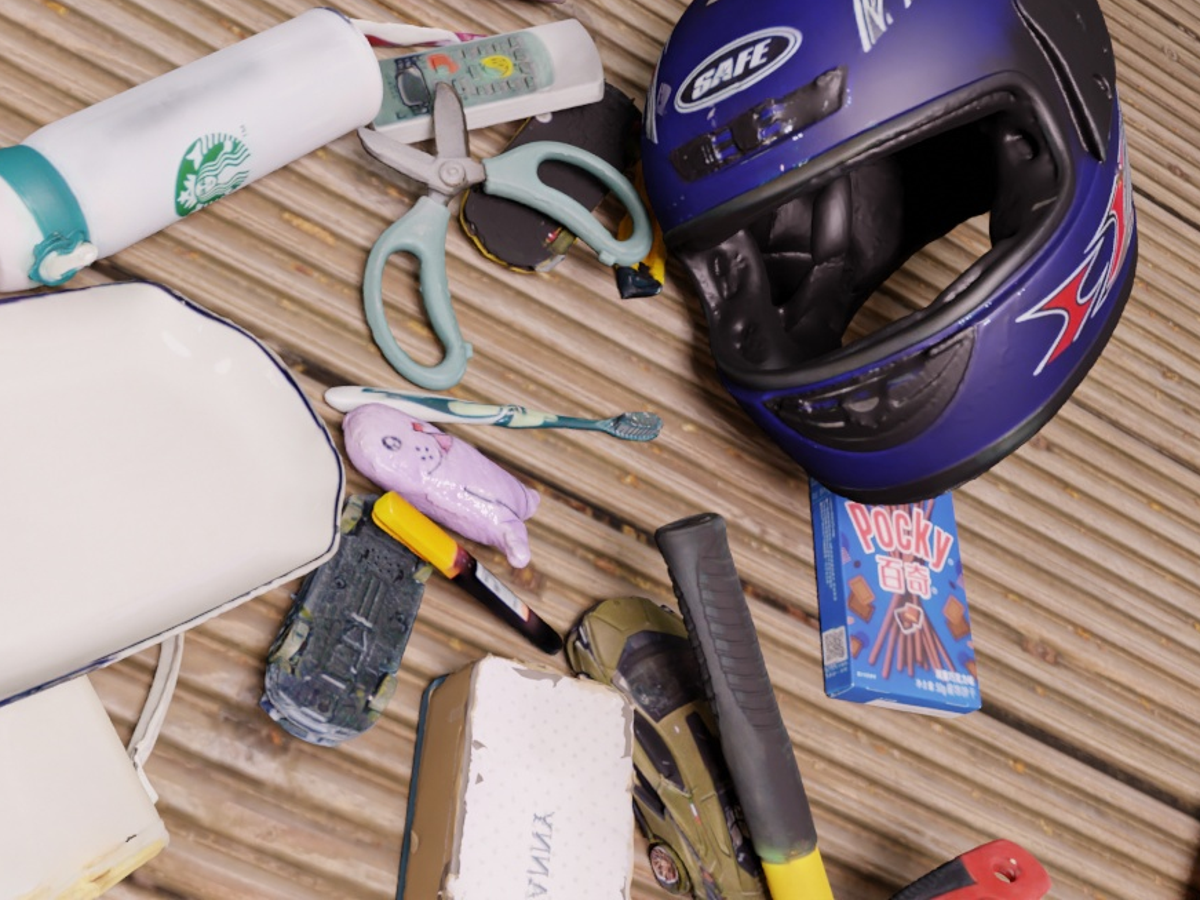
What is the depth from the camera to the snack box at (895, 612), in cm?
71.2
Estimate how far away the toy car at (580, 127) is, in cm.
72.8
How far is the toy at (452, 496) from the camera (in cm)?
60.3
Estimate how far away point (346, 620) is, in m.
0.546
